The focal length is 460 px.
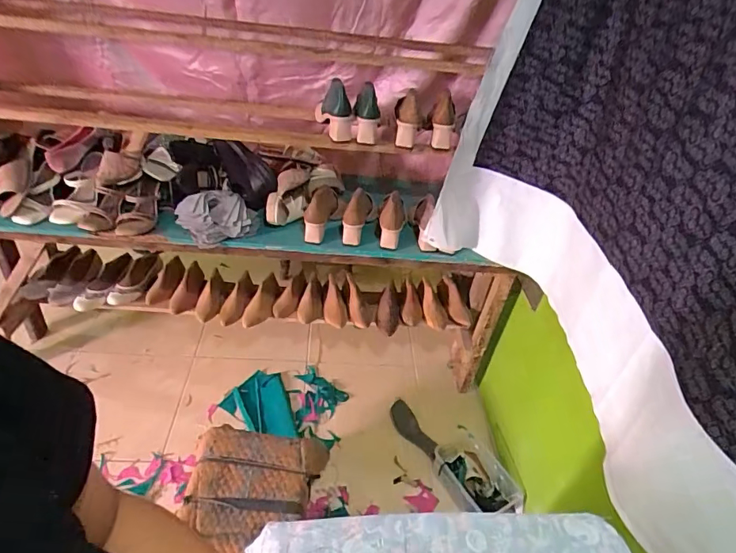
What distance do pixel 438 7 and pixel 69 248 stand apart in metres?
1.45

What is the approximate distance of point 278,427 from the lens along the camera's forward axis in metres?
1.52

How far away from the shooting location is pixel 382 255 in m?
1.26

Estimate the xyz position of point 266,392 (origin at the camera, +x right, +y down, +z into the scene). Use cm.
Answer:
(-34.9, 39.8, 159.1)

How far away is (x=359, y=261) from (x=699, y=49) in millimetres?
824

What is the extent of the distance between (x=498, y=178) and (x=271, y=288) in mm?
851

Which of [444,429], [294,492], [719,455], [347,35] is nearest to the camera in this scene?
[719,455]

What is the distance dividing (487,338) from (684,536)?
34.76 inches

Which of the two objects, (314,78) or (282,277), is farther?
(282,277)

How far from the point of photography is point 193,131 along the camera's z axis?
3.947 ft

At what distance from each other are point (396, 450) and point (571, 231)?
0.84 metres

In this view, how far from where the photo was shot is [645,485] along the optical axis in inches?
27.43

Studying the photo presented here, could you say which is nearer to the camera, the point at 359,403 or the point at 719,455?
the point at 719,455

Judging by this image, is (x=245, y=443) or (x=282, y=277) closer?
(x=245, y=443)

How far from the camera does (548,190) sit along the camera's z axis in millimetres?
1204

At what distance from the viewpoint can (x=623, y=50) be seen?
101.1 cm

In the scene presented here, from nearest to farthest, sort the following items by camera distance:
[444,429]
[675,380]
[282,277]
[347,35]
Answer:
[675,380]
[347,35]
[444,429]
[282,277]

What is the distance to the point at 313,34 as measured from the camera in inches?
51.26

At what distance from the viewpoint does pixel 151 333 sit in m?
1.74

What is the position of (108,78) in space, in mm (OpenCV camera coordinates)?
(-785, -596, 1400)

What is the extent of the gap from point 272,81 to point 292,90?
81 mm

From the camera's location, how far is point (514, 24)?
3.405 feet

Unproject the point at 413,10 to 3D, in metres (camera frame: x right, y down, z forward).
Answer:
(0.147, -0.860, 1.502)
